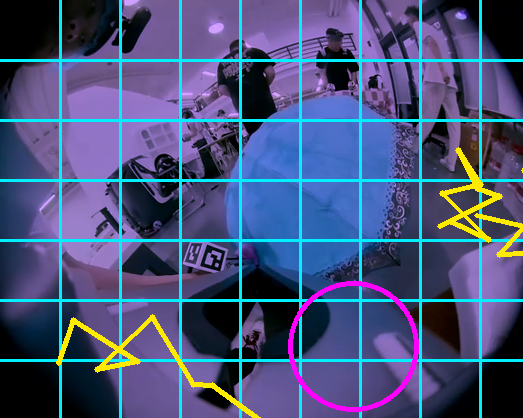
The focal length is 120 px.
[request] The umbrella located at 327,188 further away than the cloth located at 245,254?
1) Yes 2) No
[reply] 2
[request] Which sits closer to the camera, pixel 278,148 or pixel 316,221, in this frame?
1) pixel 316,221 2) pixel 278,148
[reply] 1
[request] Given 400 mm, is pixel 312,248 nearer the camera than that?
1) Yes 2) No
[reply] 1
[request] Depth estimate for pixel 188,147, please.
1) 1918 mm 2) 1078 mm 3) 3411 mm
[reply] 3
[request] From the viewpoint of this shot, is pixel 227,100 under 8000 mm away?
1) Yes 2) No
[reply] 1
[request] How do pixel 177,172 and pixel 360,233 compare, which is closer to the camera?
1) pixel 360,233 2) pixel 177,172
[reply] 1
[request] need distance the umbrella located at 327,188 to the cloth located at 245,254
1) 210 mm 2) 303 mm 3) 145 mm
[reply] 2
